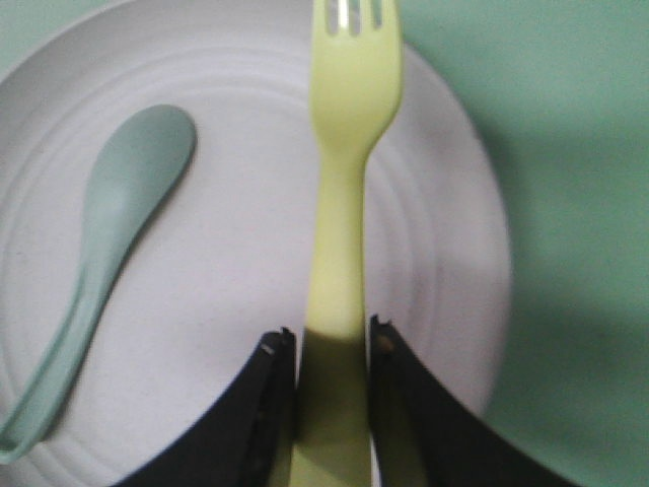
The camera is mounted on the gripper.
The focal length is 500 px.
[request] does the surface at (554, 163) sit further than 8.6 cm away from the lens
Answer yes or no.
[reply] yes
[request] What depth does the camera see the surface at (254, 336) at?
[reply] about 19.8 cm
[request] What is the depth value of the surface at (89, 316)?
[reply] about 20.1 cm
